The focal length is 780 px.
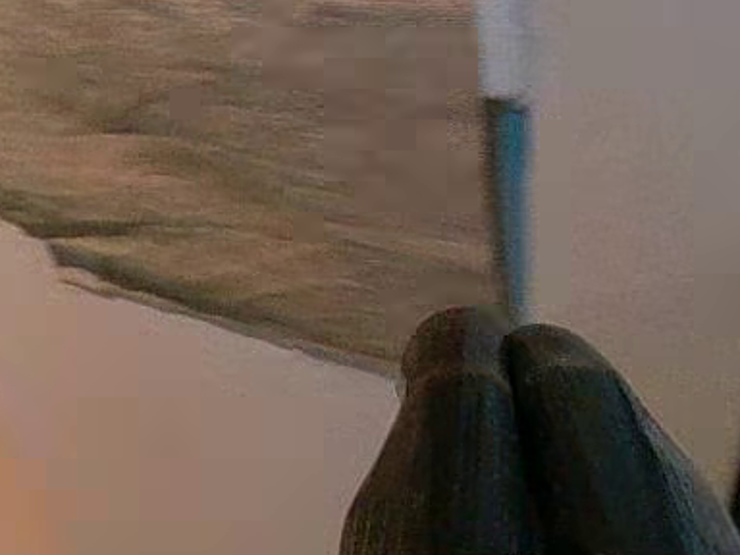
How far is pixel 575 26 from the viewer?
0.224 metres

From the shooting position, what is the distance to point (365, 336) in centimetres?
36.0

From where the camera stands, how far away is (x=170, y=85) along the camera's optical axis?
1.079ft

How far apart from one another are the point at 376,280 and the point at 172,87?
114 mm

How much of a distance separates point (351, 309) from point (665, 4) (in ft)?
0.627

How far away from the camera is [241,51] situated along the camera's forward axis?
300 millimetres

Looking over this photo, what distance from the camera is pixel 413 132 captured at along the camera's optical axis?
11.07 inches

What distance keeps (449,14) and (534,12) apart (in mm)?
30

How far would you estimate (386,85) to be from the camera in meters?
0.275

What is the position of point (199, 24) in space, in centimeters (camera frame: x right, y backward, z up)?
(-6.4, -30.5, 9.6)

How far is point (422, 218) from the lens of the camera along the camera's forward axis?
0.986 ft

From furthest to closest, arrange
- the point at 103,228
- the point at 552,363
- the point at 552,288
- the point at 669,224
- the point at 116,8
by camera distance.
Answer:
the point at 103,228 → the point at 116,8 → the point at 552,288 → the point at 669,224 → the point at 552,363

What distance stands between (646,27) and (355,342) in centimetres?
20.1

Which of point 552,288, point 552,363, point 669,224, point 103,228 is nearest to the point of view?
point 552,363

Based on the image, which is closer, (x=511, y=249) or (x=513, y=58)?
(x=513, y=58)

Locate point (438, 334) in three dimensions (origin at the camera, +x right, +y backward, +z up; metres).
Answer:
(0.007, -0.082, -0.006)

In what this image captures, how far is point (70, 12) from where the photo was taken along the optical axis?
1.122 feet

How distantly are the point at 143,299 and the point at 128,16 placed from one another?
0.173m

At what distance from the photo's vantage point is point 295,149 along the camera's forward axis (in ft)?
1.026

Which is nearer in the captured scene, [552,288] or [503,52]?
[503,52]

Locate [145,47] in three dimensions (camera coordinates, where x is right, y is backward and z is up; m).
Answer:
(-0.089, -0.325, 0.092)

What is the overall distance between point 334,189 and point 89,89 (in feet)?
0.418
